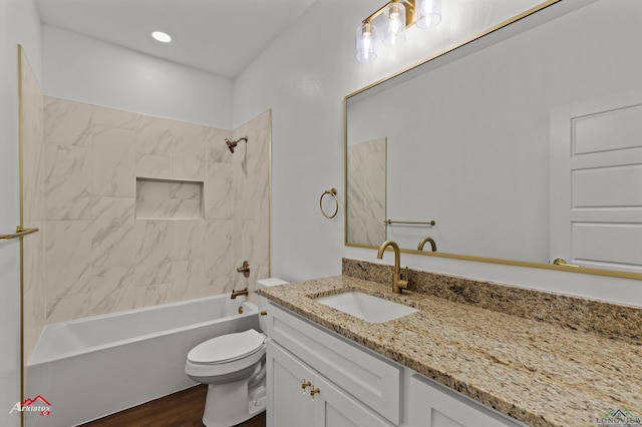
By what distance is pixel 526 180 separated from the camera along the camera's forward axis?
3.26ft

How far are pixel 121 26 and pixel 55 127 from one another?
0.92m

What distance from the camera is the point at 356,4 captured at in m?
1.60

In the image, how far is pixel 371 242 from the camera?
1.54m

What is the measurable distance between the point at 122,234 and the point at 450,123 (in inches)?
104

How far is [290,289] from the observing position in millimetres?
1348

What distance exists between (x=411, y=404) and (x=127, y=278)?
8.52 ft

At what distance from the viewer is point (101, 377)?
6.16 feet

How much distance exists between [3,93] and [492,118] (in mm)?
2017

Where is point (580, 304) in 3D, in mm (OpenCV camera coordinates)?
(769, 269, 865)

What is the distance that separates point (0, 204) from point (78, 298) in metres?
1.43

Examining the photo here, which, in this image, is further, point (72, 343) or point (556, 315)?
point (72, 343)

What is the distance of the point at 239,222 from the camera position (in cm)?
294

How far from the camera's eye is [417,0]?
4.05 feet

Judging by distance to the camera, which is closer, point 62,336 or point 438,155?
point 438,155

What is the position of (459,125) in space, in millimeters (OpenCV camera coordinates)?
(566, -358, 1188)

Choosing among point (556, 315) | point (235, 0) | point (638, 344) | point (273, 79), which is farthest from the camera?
point (273, 79)

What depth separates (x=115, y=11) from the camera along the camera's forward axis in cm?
204

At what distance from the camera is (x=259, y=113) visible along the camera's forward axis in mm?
2580

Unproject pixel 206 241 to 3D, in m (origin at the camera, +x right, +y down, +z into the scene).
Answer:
(-1.15, 0.28, 2.91)

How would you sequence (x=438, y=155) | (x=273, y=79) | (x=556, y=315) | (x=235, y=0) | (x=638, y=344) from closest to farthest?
(x=638, y=344) < (x=556, y=315) < (x=438, y=155) < (x=235, y=0) < (x=273, y=79)

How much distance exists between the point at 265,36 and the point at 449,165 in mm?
1910

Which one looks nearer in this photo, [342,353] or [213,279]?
[342,353]
